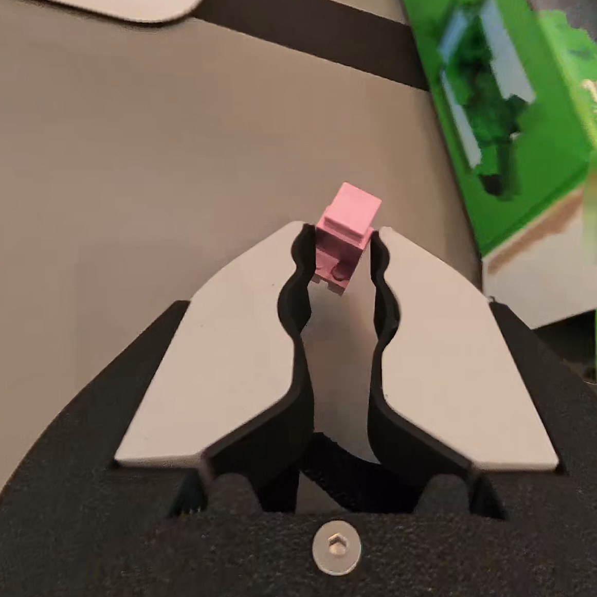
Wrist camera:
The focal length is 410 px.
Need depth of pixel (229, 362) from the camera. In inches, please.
Pixel (229, 362) sits about 3.2 inches away.
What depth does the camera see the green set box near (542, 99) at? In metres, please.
0.133 metres, roughly.
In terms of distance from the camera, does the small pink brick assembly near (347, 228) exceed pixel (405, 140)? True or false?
false
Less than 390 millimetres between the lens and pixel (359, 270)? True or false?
true
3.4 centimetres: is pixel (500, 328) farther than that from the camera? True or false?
true
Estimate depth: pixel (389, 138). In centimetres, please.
The depth is 20.5 centimetres.
